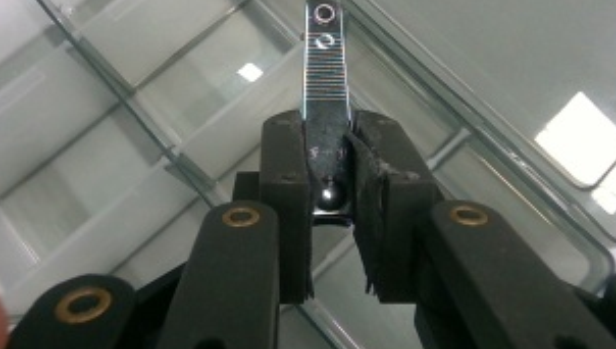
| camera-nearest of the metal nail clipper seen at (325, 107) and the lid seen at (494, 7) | metal nail clipper |
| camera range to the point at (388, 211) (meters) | 0.078 |
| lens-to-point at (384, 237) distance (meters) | 0.080 |
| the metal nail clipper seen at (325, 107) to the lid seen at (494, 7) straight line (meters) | 0.104 |
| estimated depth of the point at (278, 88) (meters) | 0.135 |
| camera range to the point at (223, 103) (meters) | 0.164 |
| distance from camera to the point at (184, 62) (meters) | 0.168 |
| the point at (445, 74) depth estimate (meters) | 0.164 |
